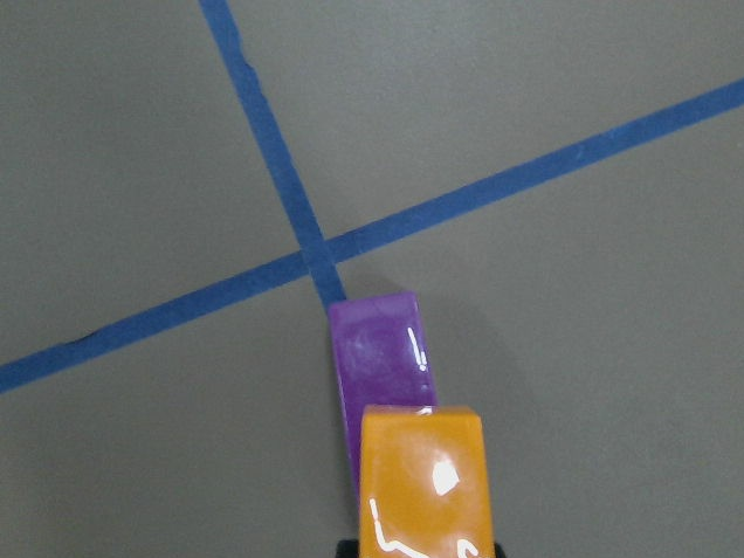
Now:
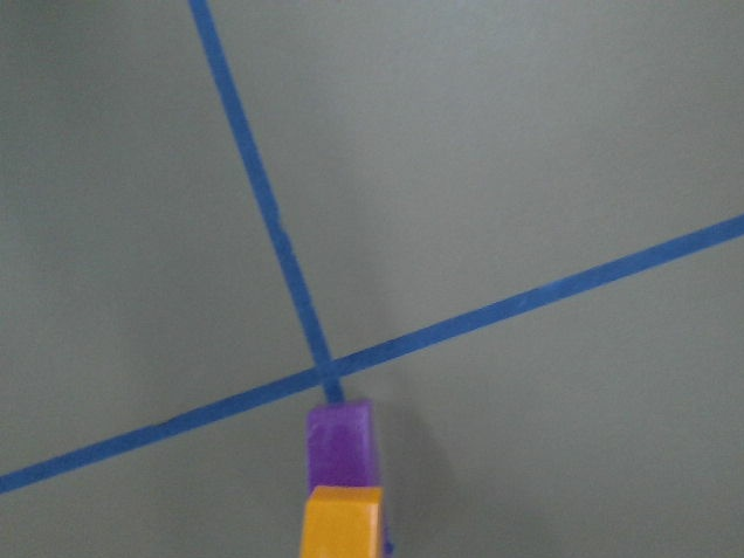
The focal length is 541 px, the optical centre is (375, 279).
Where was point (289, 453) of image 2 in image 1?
[266, 372]
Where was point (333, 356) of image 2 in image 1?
[326, 234]
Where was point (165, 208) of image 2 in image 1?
[76, 34]
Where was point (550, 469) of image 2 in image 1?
[621, 373]
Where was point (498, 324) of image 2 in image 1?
[549, 184]
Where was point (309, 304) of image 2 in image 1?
[289, 165]
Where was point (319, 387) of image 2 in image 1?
[308, 278]
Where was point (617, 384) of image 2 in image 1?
[702, 257]
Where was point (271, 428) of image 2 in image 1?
[240, 339]
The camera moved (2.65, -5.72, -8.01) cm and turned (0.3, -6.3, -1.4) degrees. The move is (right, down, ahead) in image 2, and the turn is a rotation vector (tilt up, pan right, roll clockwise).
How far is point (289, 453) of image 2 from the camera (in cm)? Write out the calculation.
Same point in image 1: (266, 372)
Lens distortion: small
Without the rotation = (266, 372) rotated by (-0.3, 6.3, 1.4) degrees = (324, 371)
Disparity in y = 371 - 453 = -82 px
Pixels from centre = 371 - 279 = 92 px
Depth = (focal length × move down - pixels from centre × move ahead) / disparity = (541 × (-5.72) - 92 × (-8.01)) / (-82) = (-3094.52 - (-736.92)) / (-82) = -2357.6 / (-82) = 28.8 cm
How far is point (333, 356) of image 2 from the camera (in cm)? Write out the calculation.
Same point in image 1: (326, 234)
Lens distortion: small
Without the rotation = (326, 234) rotated by (-0.3, 6.3, 1.4) degrees = (387, 237)
Disparity in y = 237 - 356 = -119 px
Pixels from centre = 237 - 279 = -42 px
Depth = (focal length × move down - pixels from centre × move ahead) / disparity = (541 × (-5.72) - (-42) × (-8.01)) / (-119) = (-3094.52 - 336.42) / (-119) = -3430.94 / (-119) = 28.8 cm
